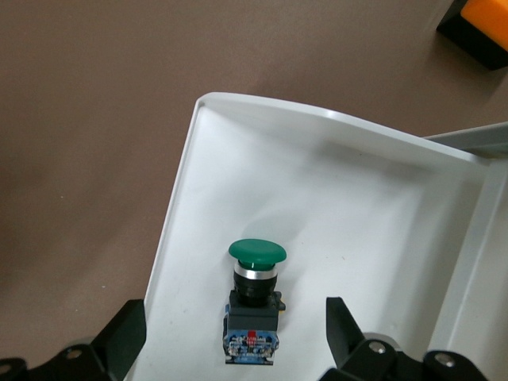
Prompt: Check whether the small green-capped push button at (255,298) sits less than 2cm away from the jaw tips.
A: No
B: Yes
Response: A

